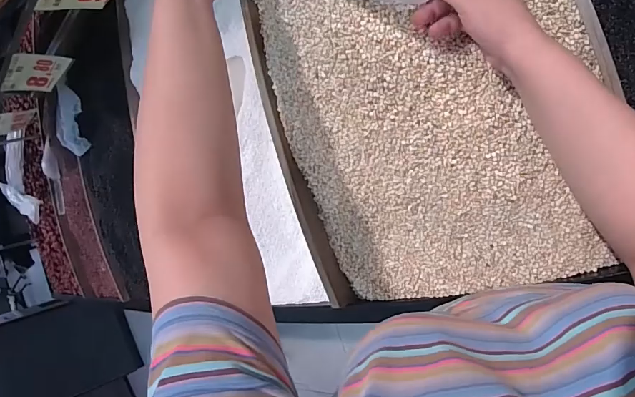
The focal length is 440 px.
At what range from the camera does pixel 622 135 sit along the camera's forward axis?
0.872 feet

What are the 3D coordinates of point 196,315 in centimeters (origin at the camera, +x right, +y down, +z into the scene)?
(-8.2, 7.8, 27.9)

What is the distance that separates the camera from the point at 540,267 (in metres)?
0.429

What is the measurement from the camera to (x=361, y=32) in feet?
1.356

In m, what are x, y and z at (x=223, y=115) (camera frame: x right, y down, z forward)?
(-0.082, -0.070, 0.373)

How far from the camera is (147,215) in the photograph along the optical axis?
334 millimetres

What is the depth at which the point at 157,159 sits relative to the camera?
341mm

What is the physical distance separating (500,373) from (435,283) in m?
0.290

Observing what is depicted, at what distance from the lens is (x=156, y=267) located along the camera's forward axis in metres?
0.324

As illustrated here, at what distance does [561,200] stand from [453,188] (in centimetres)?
11.9

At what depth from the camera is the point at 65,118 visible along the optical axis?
938 millimetres

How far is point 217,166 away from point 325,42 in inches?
7.87

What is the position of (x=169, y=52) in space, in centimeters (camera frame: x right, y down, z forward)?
(-13.2, -12.3, 35.4)

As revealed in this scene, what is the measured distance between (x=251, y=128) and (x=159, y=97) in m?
0.292

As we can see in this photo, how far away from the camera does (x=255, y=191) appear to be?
67.3 cm

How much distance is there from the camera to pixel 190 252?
317mm
